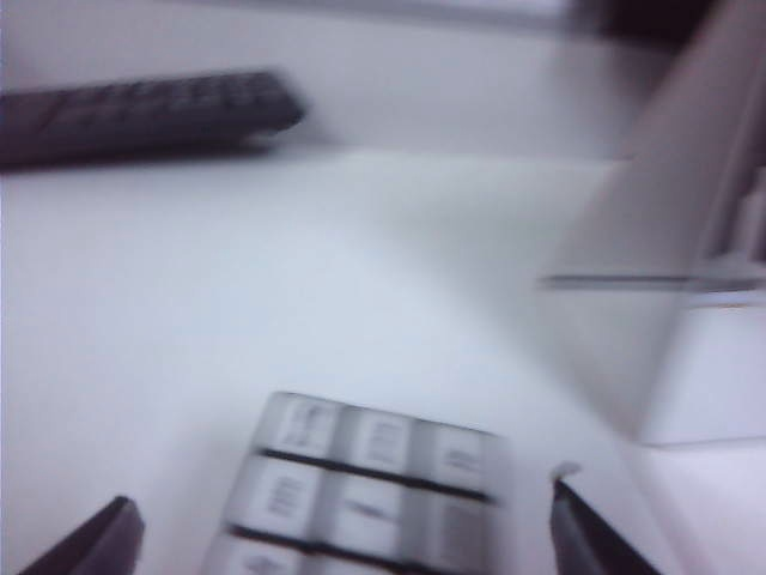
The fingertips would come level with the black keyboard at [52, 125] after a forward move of 0.255 meters.
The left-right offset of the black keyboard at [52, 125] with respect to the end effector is 0.190 meters to the left.
